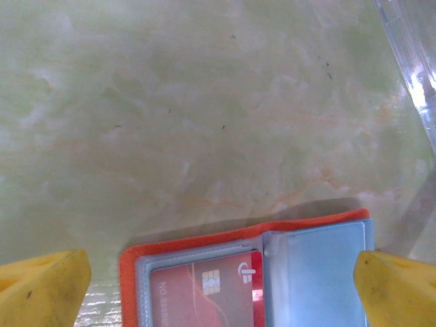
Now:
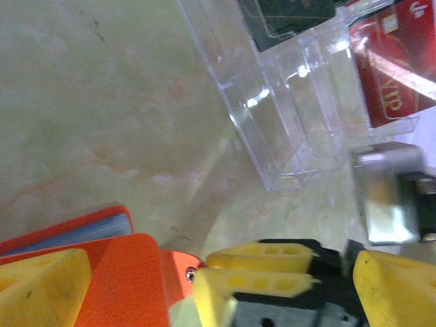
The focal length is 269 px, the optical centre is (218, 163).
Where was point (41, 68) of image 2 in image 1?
[293, 106]
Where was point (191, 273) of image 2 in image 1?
hidden
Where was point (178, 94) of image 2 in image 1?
[382, 118]
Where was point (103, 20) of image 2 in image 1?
[331, 61]
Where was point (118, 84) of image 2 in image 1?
[339, 114]
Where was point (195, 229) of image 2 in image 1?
[388, 244]
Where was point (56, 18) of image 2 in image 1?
[303, 66]
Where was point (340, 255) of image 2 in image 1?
out of view
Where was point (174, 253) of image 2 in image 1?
hidden
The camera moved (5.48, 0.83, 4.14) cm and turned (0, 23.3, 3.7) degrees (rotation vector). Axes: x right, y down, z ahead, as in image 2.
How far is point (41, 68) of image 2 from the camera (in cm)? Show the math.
Same point in image 1: (293, 106)
Lens distortion: small
With the camera's turn undone = (293, 106) rotated by (0, -23.3, -3.7) degrees = (178, 106)
Disparity in x = 178 - 41 = 137 px
Pixels from centre = 178 - 218 = -40 px
Depth = (focal length × move right - pixels from centre × move ahead) / disparity = (269 × 5.48 - (-40) × 4.14) / 137 = (1474.12 - (-165.6)) / 137 = 1639.72 / 137 = 12.0 cm
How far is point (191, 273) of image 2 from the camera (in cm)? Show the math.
Same point in image 1: hidden, so can't triangulate
Depth by eye ≈ 15.9 cm
